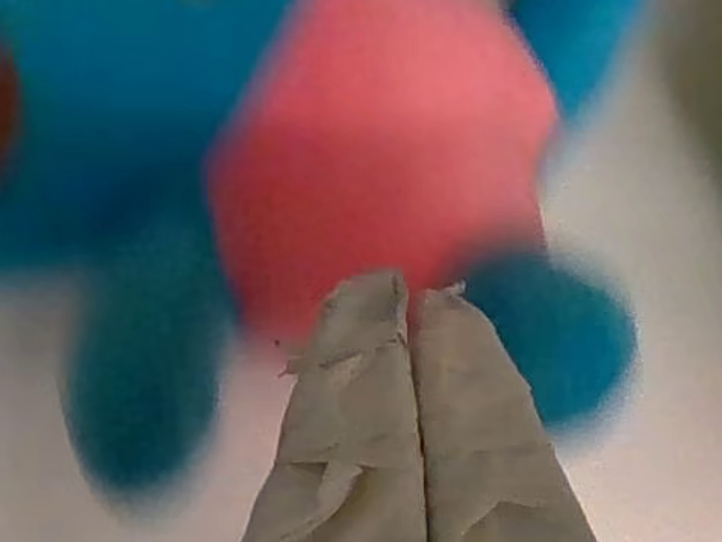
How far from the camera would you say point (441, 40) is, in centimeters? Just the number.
19.4
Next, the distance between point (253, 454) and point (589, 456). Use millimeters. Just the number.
78
